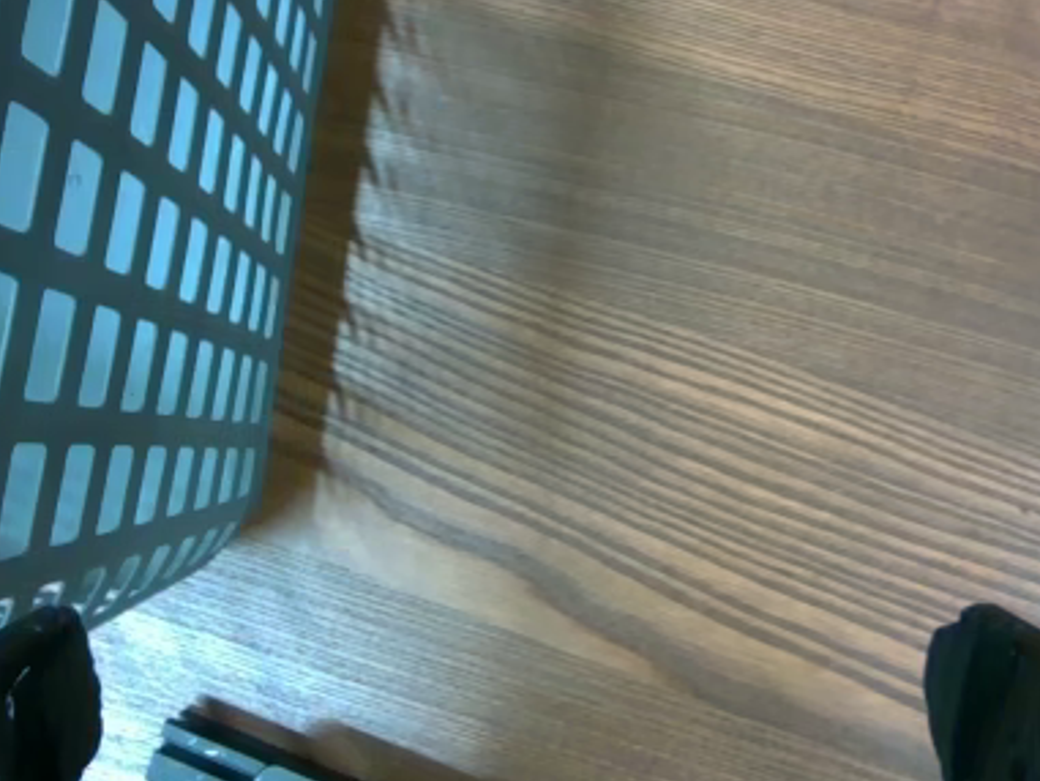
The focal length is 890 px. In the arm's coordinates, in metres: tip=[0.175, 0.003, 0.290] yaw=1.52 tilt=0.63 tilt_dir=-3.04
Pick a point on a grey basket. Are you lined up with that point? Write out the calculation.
Grey basket: pixel (12, 438)
Going straight down, the gripper lands at: (596, 527)
Gap right in the picture ≈ -0.126 m
Gap up in the picture ≈ 0.027 m
Picture right, in the arm's axes = (cos(yaw), sin(yaw)) = (cos(1.52), sin(1.52)) = (0.051, 0.999)
Picture up, in the arm's axes = (-sin(yaw), cos(yaw)) = (-0.999, 0.051)
Move = gap right · picture right + gap up · picture up = -0.126 · (0.051, 0.999) + 0.027 · (-0.999, 0.051) = (-0.033, -0.124) m
New position = tip + move = (0.175, 0.003) + (-0.033, -0.124) = (0.142, -0.121) m
Distance to move = √((-0.033)² + (-0.124)²) = 0.128 m
Lined up (within 0.02 m)? 0.128 ≥ 0.02, so no
